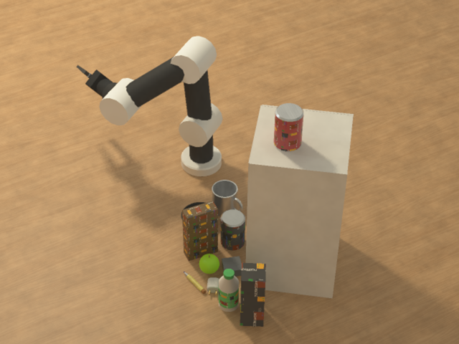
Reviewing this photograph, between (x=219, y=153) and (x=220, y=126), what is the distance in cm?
18.2

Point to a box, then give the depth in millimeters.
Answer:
(252, 294), 2662 millimeters

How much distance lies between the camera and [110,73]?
3622mm

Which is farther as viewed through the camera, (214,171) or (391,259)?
(214,171)

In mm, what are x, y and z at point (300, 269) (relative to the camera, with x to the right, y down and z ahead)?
(202, 276, 2771)

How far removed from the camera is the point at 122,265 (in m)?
2.922

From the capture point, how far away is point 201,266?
9.433 feet

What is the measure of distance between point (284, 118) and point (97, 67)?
1340mm

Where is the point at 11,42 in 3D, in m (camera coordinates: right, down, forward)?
(-0.841, -0.498, 3.762)

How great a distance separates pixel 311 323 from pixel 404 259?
1.269ft

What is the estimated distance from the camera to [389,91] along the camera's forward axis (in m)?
3.554

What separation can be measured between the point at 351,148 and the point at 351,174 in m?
0.130

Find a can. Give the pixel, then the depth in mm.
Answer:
(232,229), 2903 mm

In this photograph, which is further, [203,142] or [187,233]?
[203,142]

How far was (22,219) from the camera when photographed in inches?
120.49

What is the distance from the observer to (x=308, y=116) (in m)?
2.674

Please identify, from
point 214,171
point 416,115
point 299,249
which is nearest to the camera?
point 299,249

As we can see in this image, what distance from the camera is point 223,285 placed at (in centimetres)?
273.2

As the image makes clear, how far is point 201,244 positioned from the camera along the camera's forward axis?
2.910 metres
